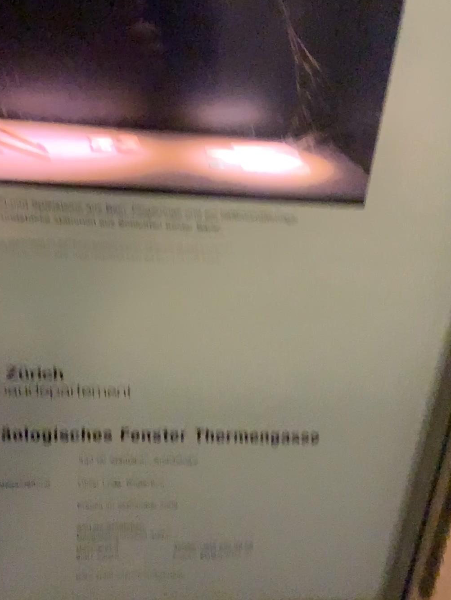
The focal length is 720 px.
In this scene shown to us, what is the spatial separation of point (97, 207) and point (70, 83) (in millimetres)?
229

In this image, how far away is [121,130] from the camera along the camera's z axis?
0.73 metres

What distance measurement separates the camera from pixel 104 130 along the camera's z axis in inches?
28.5

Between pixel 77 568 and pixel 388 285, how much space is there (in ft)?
1.29

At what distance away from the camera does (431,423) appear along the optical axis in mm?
639

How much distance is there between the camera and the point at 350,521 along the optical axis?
691 millimetres

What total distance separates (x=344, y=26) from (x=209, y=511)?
0.48 meters

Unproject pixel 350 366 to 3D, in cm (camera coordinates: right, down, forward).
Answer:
(11, 6, 62)

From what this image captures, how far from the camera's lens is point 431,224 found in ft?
1.87

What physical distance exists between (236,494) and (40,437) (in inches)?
7.3

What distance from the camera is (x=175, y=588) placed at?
0.70 meters

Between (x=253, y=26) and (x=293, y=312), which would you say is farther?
(x=253, y=26)

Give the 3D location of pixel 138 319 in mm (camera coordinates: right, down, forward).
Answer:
(-70, 15, 573)

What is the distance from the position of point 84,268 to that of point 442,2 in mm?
322

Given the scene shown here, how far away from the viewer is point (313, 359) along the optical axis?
2.00 ft

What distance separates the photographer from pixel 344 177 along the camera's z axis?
2.08 ft

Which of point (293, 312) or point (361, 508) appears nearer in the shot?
point (293, 312)

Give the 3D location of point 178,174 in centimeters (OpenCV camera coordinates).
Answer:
(-4, -11, 60)

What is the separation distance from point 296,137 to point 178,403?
313mm

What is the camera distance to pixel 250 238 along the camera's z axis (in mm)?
558

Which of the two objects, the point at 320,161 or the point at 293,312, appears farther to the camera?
the point at 320,161
